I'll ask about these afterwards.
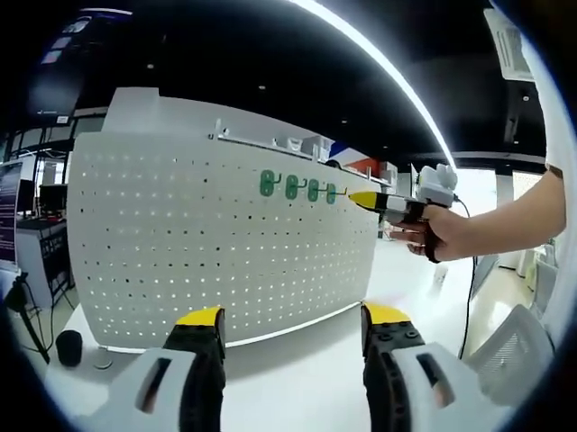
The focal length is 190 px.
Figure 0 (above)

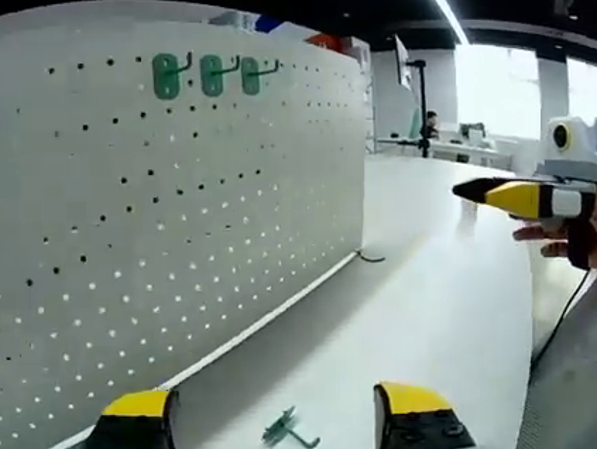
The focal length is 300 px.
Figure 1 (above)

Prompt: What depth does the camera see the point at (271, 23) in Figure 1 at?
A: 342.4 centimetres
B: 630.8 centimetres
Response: A

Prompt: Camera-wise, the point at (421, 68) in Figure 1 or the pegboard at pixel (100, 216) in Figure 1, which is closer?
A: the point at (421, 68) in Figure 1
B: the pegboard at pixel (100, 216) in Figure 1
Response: B

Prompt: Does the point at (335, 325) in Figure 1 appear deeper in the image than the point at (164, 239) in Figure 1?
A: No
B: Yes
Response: B

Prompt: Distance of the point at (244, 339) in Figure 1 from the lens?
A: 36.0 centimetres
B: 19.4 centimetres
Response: A

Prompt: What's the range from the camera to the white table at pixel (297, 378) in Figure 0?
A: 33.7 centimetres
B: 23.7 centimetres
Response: B

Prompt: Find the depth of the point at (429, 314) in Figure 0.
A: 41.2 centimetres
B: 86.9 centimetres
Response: A

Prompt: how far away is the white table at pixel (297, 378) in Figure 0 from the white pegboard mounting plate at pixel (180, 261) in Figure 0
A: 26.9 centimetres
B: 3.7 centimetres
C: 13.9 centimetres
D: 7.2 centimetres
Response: A

